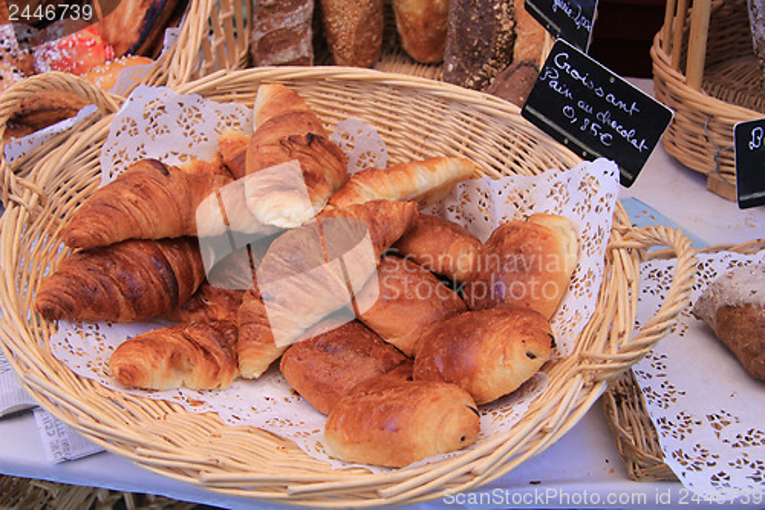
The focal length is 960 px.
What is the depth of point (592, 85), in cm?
74.7
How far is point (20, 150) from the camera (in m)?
0.83
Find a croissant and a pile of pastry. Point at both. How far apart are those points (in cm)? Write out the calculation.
Croissant: at (314, 276), depth: about 71.1 cm
Pile of pastry: at (315, 282), depth: about 71.1 cm
Gap across the image: about 0.5 cm
Depth gap = 71.1 - 71.1 = 0.0 cm
Total distance = sqrt(gap across the image^2 + depth gap^2) = sqrt(0.5^2 + 0.0^2) = 0.5 cm
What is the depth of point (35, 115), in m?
0.94
